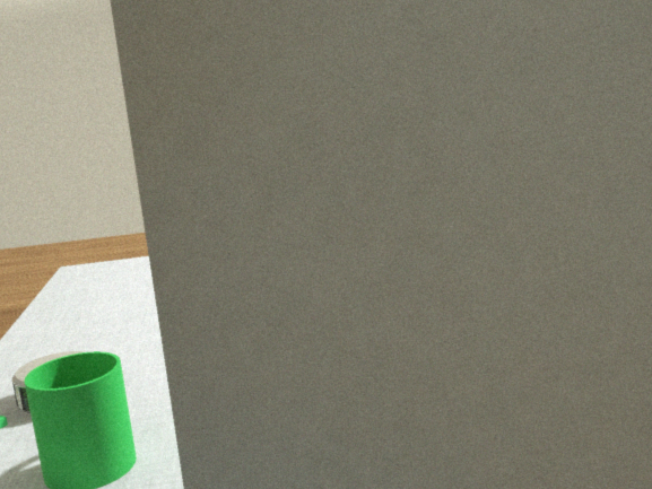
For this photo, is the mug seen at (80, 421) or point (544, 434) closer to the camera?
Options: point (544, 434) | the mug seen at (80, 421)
point (544, 434)
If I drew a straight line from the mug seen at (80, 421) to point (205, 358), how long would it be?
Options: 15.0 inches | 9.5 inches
9.5 inches
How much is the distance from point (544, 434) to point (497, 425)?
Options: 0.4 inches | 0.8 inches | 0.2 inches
0.8 inches
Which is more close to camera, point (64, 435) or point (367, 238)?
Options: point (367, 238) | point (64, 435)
point (367, 238)
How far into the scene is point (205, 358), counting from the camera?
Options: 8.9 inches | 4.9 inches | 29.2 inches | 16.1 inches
16.1 inches
